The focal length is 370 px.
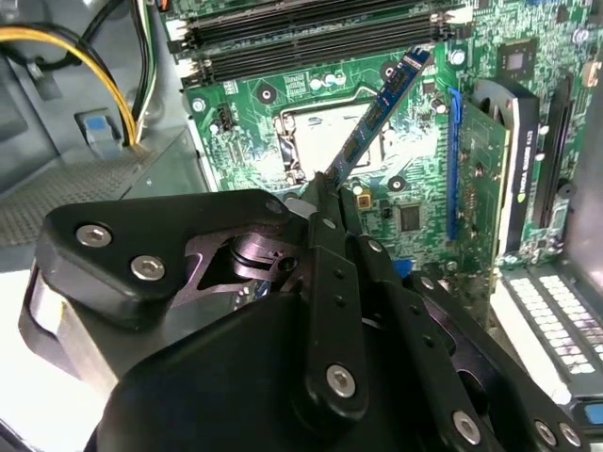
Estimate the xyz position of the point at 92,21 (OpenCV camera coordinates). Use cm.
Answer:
(-12.3, -12.0, 21.8)

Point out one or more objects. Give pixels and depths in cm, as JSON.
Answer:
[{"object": "motherboard", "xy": [273, 94], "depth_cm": 23.0}]

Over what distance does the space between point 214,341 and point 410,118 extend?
0.206 meters

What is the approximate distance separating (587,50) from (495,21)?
5.7 centimetres

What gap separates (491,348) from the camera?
0.340 ft

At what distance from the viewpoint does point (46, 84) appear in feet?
0.788

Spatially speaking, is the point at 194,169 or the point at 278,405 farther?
the point at 194,169

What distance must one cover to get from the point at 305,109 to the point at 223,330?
0.185 m

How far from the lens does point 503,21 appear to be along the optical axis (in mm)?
204

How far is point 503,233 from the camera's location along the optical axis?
0.639ft

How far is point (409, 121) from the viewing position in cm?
23.6

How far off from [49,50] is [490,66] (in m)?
0.269

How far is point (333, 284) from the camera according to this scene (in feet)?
0.296

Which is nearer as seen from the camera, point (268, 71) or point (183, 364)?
point (183, 364)

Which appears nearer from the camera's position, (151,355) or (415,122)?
(151,355)

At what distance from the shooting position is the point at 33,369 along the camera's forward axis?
0.500ft

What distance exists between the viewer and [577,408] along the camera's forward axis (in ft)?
0.613

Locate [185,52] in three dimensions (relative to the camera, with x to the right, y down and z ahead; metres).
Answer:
(-0.065, -0.096, 0.208)
